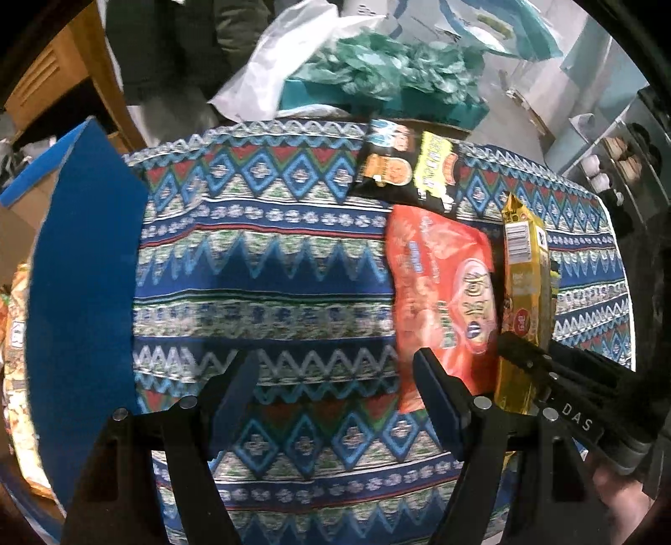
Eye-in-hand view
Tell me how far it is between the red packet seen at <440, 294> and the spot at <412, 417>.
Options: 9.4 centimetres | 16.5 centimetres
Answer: 9.4 centimetres
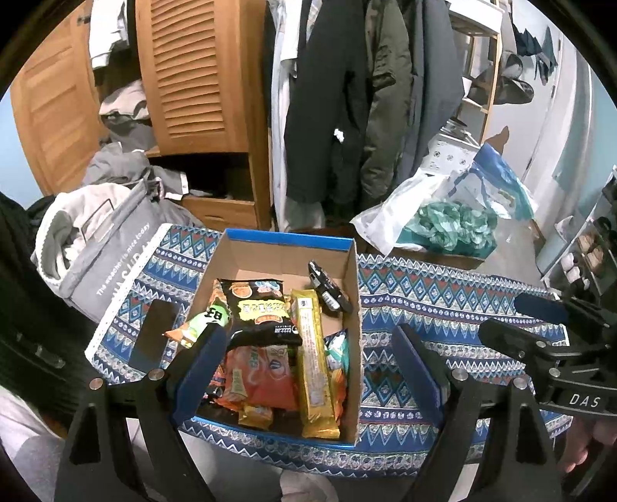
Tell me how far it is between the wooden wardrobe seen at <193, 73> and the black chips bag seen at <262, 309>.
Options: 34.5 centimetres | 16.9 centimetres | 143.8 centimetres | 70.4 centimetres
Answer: 70.4 centimetres
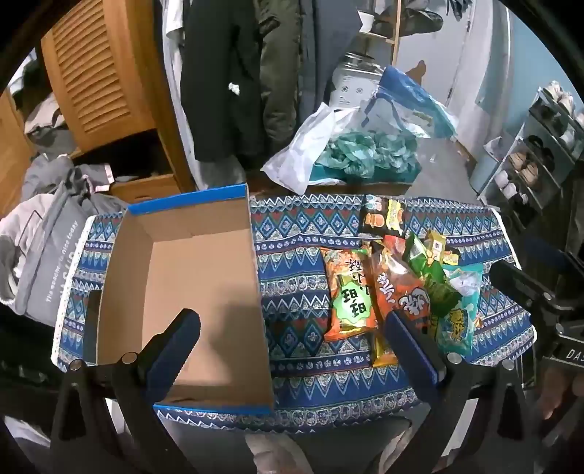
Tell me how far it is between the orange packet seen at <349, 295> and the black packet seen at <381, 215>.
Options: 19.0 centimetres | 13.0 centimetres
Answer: 19.0 centimetres
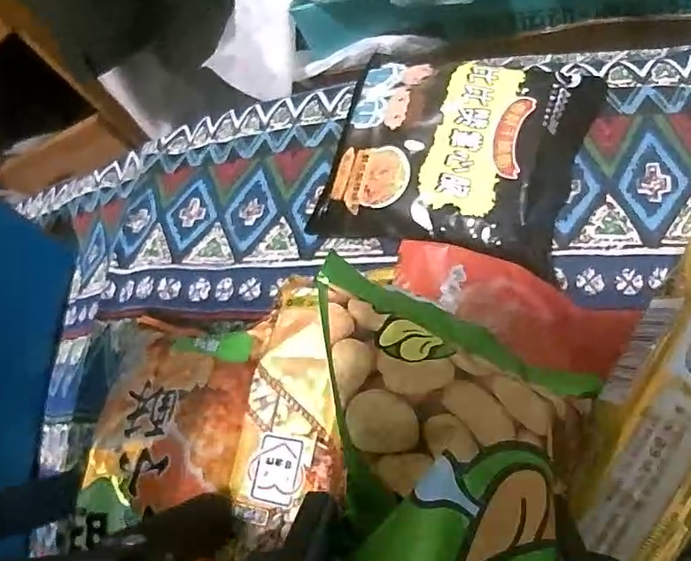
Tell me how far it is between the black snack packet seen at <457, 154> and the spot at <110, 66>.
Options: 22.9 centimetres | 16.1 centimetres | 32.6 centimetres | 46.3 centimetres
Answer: 46.3 centimetres
